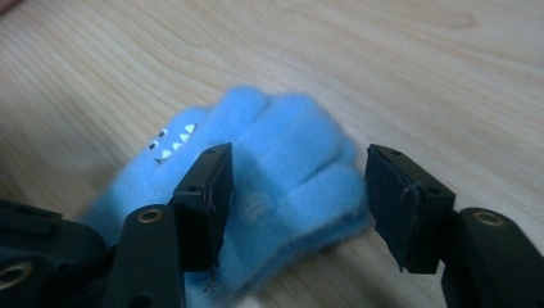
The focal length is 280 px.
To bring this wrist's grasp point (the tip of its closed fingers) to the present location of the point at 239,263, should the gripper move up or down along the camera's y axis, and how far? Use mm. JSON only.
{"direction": "down", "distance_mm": 25}

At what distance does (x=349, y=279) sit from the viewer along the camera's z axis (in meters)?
0.104

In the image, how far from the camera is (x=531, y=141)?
0.370 ft

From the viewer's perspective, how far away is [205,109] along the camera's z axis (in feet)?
0.386

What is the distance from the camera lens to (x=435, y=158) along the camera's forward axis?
0.381 ft

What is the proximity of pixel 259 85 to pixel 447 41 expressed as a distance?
3.75 inches

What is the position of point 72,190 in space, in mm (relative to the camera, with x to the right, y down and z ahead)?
(-98, 18, 136)

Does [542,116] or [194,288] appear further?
[542,116]

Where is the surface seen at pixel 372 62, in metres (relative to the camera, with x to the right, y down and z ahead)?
(0.050, -0.046, 0.139)

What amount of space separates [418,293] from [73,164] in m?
0.166

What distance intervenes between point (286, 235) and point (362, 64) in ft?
0.309

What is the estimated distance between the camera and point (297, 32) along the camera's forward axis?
0.504 feet

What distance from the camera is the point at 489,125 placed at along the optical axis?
0.118 meters

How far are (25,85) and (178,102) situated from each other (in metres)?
0.105

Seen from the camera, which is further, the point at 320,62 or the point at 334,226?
the point at 320,62

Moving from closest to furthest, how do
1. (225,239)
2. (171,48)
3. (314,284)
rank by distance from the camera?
(225,239) < (314,284) < (171,48)

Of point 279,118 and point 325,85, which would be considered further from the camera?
point 325,85

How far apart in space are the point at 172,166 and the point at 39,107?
4.81 inches

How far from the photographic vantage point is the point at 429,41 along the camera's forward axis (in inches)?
5.45

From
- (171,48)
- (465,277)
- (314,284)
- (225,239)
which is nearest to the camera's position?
(465,277)

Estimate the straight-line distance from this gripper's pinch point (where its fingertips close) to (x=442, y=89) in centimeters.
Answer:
8.0

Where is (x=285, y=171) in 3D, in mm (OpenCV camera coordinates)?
(4, 6, 88)

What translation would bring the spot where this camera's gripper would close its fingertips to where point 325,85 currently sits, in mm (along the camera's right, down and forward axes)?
(18, -40, 25)

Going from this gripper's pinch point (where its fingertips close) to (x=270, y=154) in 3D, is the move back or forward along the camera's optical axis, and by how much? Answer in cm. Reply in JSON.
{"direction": "back", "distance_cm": 2.0}

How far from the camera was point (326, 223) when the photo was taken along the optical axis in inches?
3.57

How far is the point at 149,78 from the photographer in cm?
15.6
